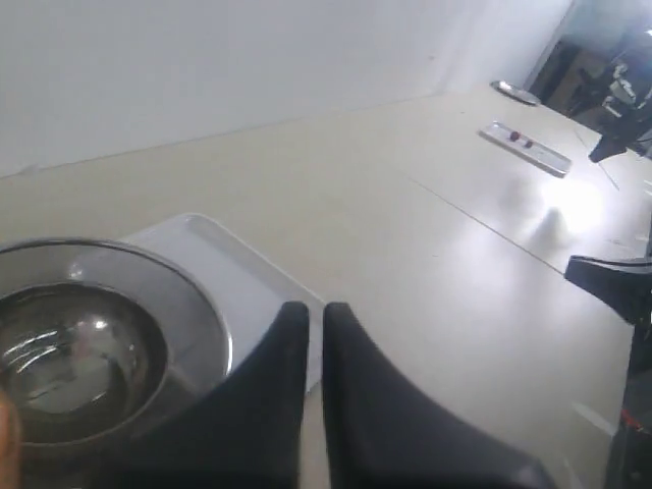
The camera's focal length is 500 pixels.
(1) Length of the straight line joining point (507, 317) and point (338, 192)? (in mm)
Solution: I'd say 325mm.
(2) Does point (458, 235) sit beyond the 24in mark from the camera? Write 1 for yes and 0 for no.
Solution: 1
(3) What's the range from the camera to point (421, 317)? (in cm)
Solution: The camera is 63.2cm from point (421, 317).
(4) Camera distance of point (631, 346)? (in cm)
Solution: Somewhere near 73.0cm.
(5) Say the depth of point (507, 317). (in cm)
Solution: Roughly 69.2cm from the viewpoint.
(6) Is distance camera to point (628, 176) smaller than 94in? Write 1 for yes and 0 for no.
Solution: 1
